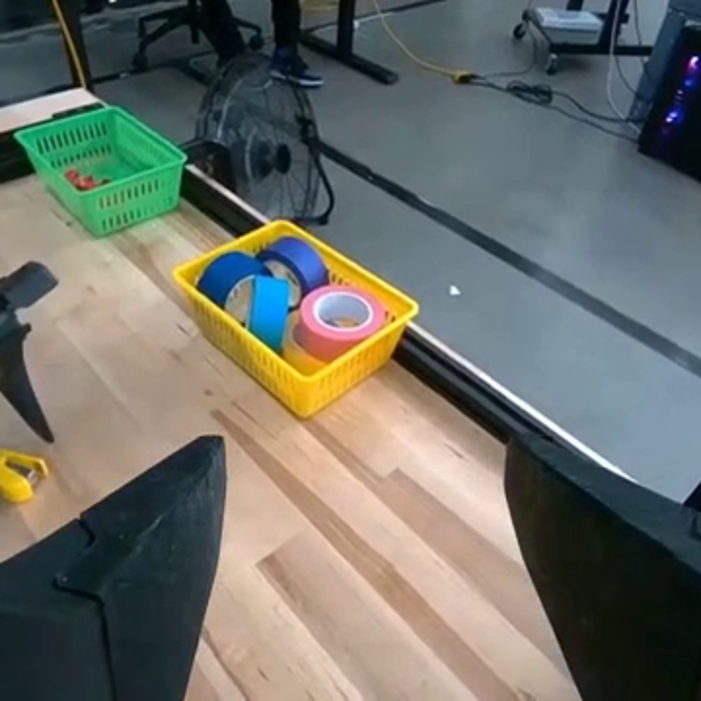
remaining stroke from fingertips to the yellow basket located at (300, 390): 28 cm
end effector to the tape located at (339, 310) axial: 34 cm
hand lateral shift for the yellow basket located at (300, 390): Left 2 cm
